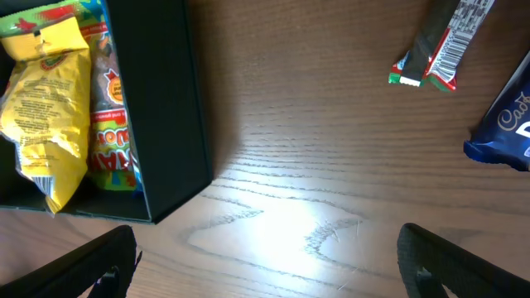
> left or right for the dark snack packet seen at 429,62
In this image, the dark snack packet seen at 429,62 sits on the gripper's right.
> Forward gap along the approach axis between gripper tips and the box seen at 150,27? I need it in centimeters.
Only counting the approach direction, the box seen at 150,27 is forward of the fingertip plane by 12.5 cm.
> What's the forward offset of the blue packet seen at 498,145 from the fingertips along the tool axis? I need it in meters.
Measured along the approach axis, the fingertips are short of the blue packet seen at 498,145 by 0.074 m.
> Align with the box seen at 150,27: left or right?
Measured against the claw, the box seen at 150,27 lies left.
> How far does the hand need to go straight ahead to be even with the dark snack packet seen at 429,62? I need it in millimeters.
To be level with the dark snack packet seen at 429,62, the gripper must still advance 90 mm.
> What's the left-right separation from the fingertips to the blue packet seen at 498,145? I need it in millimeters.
The arm's lateral step to align the jaws with the blue packet seen at 498,145 is 140 mm right.
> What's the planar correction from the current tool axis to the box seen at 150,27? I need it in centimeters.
The alignment correction needed for the box seen at 150,27 in gripper coordinates is 7.6 cm left and 7.0 cm up.
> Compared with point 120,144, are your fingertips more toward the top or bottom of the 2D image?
The fingertips are closer to the bottom edge than point 120,144.
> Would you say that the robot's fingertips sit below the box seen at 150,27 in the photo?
Yes.
